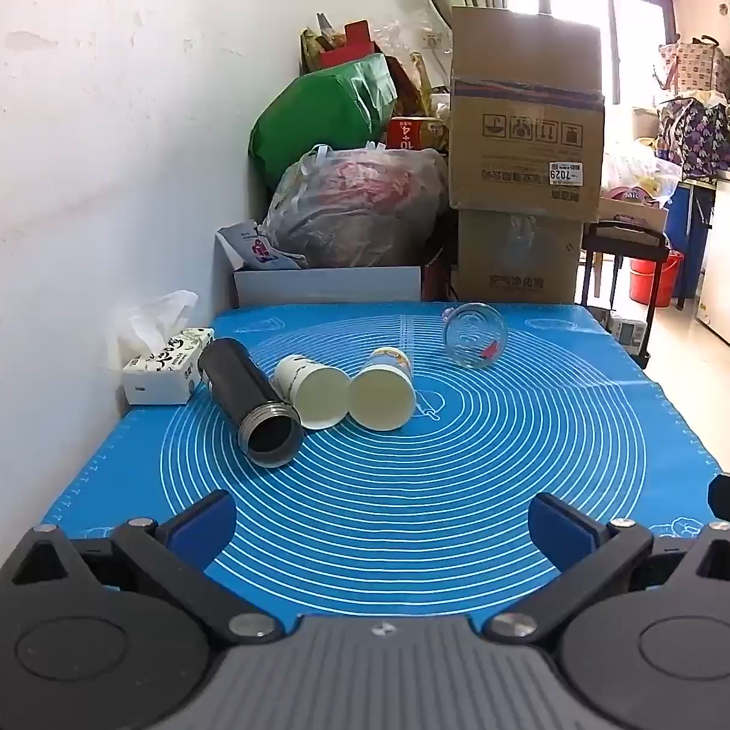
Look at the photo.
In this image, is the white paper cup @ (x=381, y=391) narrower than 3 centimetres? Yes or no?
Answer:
No
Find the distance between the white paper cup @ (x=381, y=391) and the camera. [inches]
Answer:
17.7 inches
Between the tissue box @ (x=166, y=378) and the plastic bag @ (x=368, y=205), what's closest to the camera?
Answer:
The tissue box
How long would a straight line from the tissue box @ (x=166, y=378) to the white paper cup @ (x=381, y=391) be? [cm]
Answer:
27.2 centimetres
